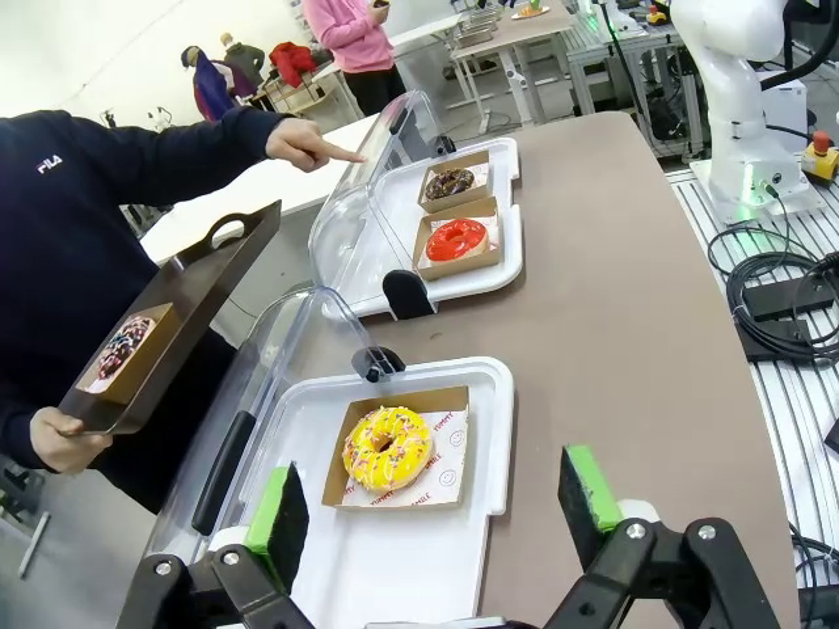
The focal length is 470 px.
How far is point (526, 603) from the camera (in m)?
0.332
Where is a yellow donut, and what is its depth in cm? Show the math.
Location: (388, 448)
Edge pixels: (361, 484), (415, 413)
Apparent size = sqrt((415 - 361)^2 + (484 - 413)^2) = 89 px
True size ≈ 9.1 cm
Distance from the camera = focal length * true size / apparent size = 470 * 9.1 / 89 = 48.1 cm
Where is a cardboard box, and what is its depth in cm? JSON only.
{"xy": [438, 485], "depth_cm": 43.5}
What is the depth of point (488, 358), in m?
0.502
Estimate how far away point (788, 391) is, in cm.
48.0
